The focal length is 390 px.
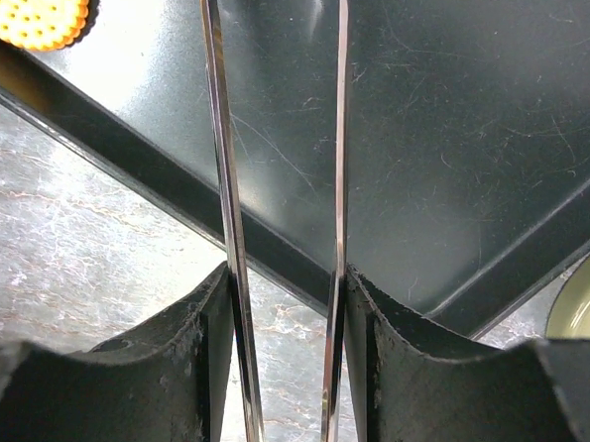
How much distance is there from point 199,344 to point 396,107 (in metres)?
0.154

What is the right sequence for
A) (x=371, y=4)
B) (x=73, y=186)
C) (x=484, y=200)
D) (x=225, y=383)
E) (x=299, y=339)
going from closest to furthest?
(x=225, y=383)
(x=371, y=4)
(x=73, y=186)
(x=484, y=200)
(x=299, y=339)

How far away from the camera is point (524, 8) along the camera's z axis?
17.9 cm

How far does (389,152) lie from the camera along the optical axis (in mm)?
204

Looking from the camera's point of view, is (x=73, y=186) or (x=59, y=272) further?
(x=59, y=272)

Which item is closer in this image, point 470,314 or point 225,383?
point 225,383

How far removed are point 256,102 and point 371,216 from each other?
88mm

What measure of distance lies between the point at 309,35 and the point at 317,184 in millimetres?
73

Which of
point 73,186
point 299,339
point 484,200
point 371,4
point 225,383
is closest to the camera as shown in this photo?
point 225,383

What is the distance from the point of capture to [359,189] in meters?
0.212

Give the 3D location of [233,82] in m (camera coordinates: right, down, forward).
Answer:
(-0.029, -0.065, 0.183)

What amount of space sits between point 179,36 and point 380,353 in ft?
0.522

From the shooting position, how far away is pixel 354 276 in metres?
0.126

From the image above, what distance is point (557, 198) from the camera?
0.733 feet

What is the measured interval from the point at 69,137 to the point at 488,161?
0.678 ft

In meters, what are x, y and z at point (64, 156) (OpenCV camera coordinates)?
(-0.115, -0.033, 0.193)

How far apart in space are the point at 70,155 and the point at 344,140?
0.138m

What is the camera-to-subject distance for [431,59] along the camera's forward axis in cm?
18.6

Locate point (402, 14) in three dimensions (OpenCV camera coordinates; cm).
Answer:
(4.9, -9.4, 17.6)

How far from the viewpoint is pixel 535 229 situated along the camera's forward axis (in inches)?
9.07

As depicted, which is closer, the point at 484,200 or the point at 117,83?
the point at 117,83

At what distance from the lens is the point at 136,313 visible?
0.779ft

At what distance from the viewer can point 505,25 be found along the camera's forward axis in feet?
0.595
